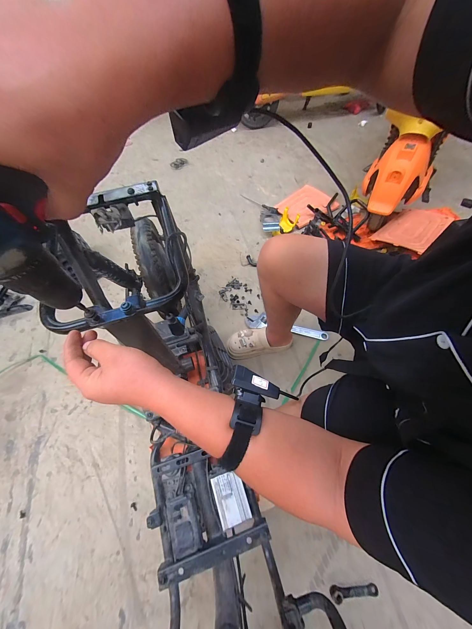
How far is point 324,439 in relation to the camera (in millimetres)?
271

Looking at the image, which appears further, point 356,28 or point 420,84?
point 420,84

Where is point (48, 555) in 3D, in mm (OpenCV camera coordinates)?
(-544, 703, 650)

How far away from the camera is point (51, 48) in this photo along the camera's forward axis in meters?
0.12

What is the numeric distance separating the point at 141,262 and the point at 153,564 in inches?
33.89

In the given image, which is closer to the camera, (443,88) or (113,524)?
(443,88)

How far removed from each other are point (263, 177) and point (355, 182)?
2.099ft

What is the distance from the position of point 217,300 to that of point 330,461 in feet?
2.83

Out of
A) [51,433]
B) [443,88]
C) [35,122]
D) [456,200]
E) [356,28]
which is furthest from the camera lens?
[456,200]

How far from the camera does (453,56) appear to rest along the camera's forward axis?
178mm

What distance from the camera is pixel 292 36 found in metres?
0.15

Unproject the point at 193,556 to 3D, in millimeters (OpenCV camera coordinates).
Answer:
(-84, 484, 446)

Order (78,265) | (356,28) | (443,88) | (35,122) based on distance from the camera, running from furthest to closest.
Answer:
(78,265), (443,88), (356,28), (35,122)

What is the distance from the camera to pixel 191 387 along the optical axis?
0.28 meters

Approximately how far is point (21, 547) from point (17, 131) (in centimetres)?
109.7

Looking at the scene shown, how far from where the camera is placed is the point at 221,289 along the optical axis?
1093 millimetres

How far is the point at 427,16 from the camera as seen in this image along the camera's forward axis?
16.1cm

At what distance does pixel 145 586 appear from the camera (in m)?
0.61

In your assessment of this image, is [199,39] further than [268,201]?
No

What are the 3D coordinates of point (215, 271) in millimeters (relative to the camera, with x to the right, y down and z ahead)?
(-107, -220, 1147)

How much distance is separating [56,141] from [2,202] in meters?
0.07

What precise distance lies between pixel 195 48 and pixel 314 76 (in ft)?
0.38

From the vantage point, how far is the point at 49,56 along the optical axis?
12.1 centimetres
